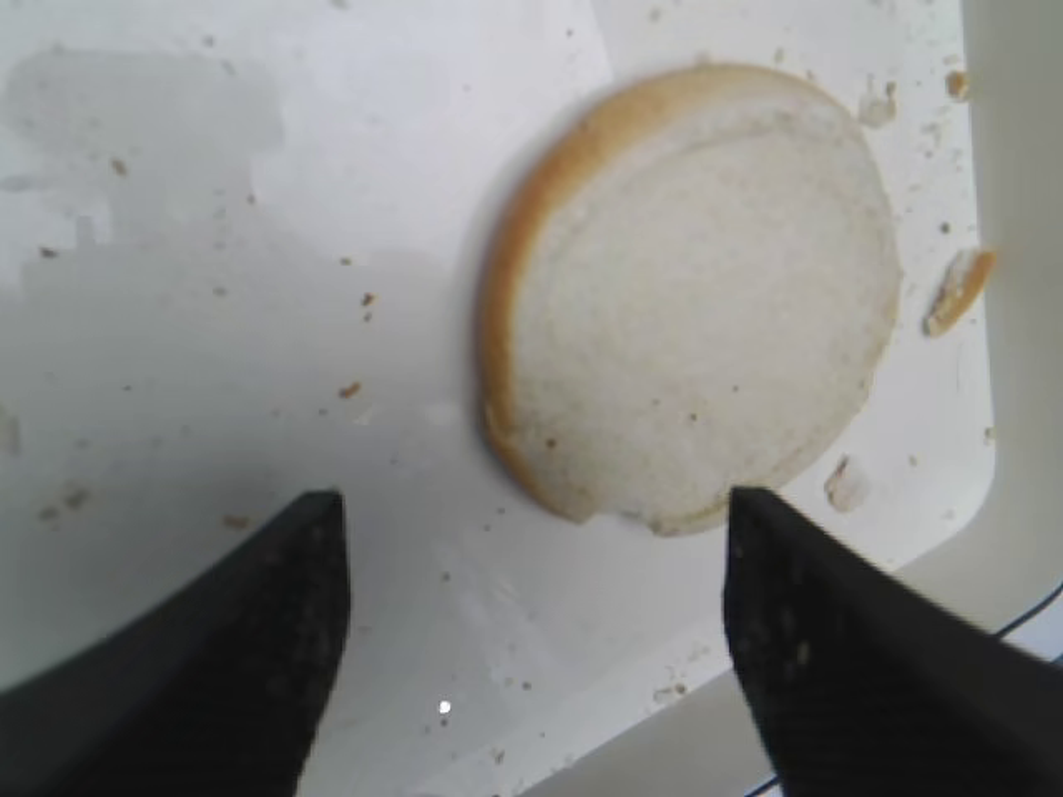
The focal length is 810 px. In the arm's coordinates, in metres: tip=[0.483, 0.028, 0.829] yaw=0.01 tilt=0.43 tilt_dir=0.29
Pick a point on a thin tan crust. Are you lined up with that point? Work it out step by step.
Thin tan crust: at (648, 107)
Spot straight below the gripper: (452, 456)
Gap right in the picture ≈ 0.036 m
Gap up in the picture ≈ 0.065 m
Picture right, in the arm's axes = (cos(yaw), sin(yaw)) = (cos(0.01), sin(0.01)) = (1.000, 0.010)
Picture up, in the arm's axes = (-sin(yaw), cos(yaw)) = (-0.010, 1.000)
Move = gap right × picture right + gap up × picture up = 0.036 × (1.000, 0.010) + 0.065 × (-0.010, 1.000) = (0.035, 0.065) m
New position = tip + move = (0.483, 0.028) + (0.035, 0.065) = (0.518, 0.093) m
Length of the move = √(0.035² + 0.065²) = 0.074 m
Lined up (within 0.02 m)? 0.074 ≥ 0.02, so no
